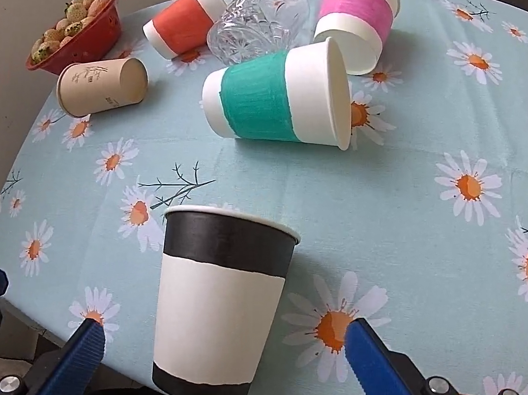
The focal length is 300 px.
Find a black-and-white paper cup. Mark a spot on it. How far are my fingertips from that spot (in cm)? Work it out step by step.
Where the fingertips would meet: pixel (223, 323), depth ~ 12.9 cm
Black-and-white paper cup: pixel (226, 260), depth ~ 13.1 cm
Forward = object depth - fingertip depth = 13.1 - 12.9 = 0.2 cm
Right of the fingertips ~ 0.1 cm
Down from the fingertips ~ -2.8 cm
Straight-line distance = sqrt(forward**2 + right**2 + down**2) = sqrt(0.2**2 + 0.1**2 + (-2.8)**2) = 2.8 cm
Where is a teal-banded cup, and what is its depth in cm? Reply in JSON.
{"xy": [289, 96], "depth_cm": 15.7}
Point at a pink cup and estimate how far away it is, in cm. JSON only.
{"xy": [360, 6], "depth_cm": 16.1}
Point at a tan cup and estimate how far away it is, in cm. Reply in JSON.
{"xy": [87, 88], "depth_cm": 26.6}
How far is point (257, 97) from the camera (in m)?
0.17
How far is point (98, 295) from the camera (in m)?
0.23
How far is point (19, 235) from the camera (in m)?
0.31
